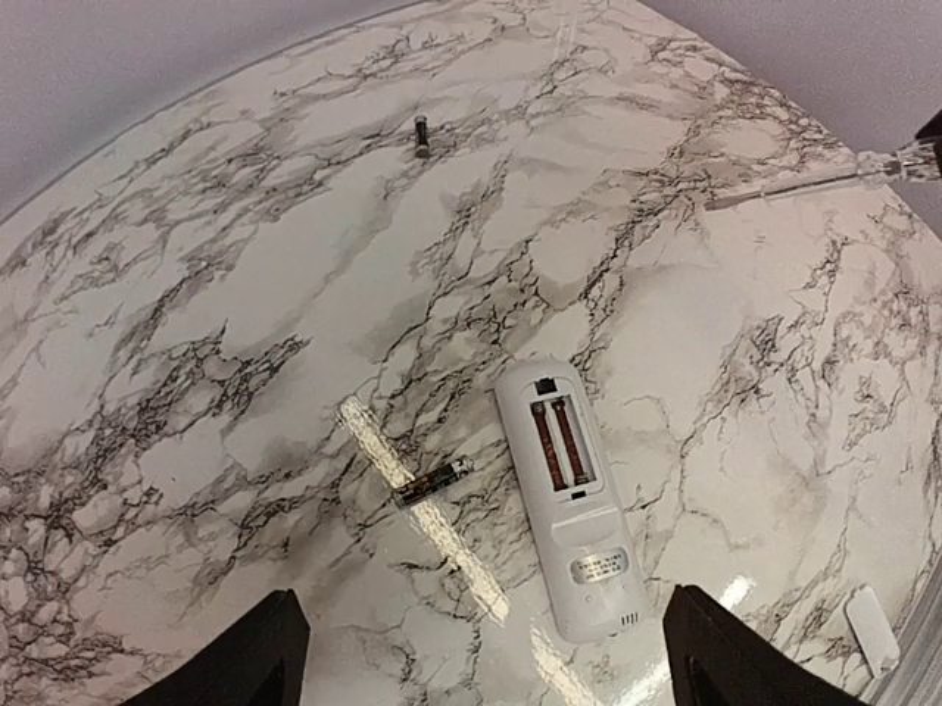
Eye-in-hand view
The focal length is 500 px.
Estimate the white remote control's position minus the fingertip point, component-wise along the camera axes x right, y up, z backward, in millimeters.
(41, -9, -130)

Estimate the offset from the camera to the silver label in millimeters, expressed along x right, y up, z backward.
(53, -92, -207)

